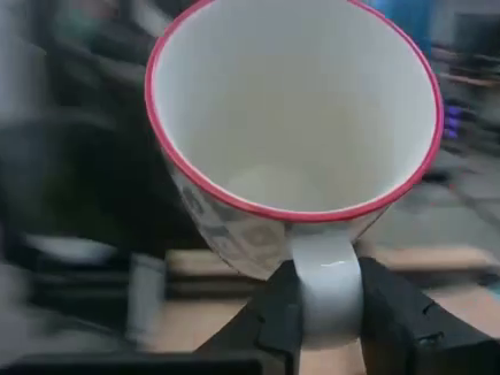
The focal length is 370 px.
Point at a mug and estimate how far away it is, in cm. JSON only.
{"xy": [295, 102], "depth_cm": 14.2}
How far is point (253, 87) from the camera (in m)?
0.135
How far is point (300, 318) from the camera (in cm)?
8.4
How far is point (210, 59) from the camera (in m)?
0.118
